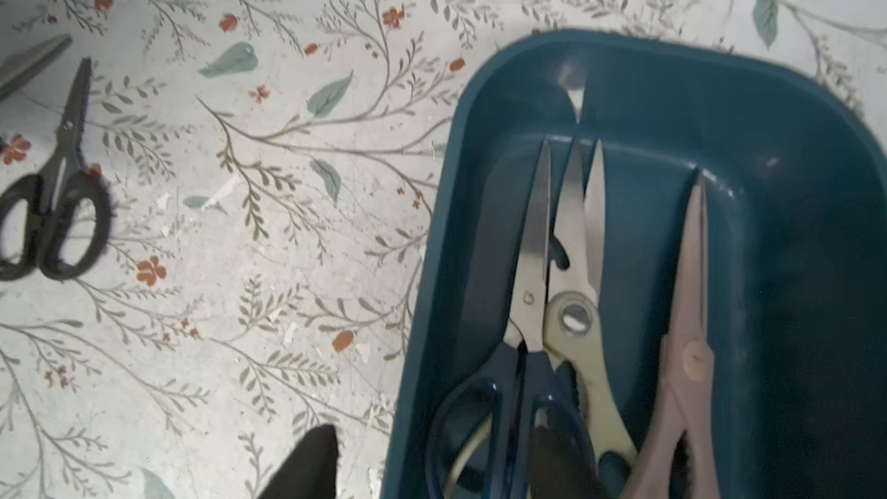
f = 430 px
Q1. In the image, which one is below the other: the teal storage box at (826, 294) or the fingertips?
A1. The fingertips appear below the teal storage box at (826, 294) in the image.

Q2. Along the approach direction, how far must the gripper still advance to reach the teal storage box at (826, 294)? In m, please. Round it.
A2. 0.08 metres forward.

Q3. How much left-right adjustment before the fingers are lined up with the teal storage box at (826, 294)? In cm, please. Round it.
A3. That's 15 centimetres to the right.

